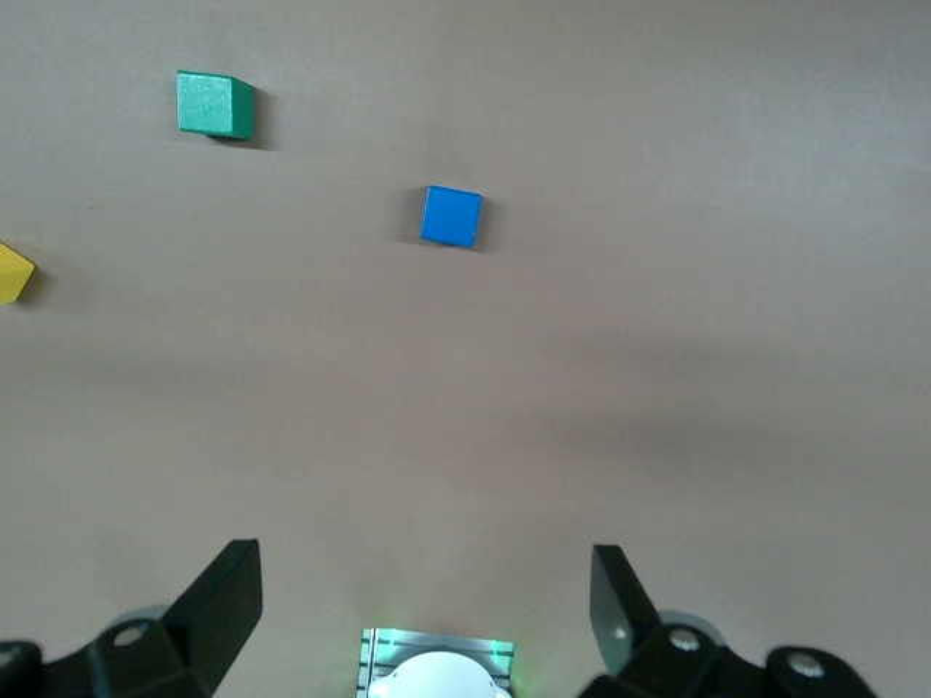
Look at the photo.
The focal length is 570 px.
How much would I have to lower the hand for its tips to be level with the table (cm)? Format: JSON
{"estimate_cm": 44.8}

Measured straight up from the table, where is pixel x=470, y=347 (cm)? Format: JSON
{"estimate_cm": 0.0}

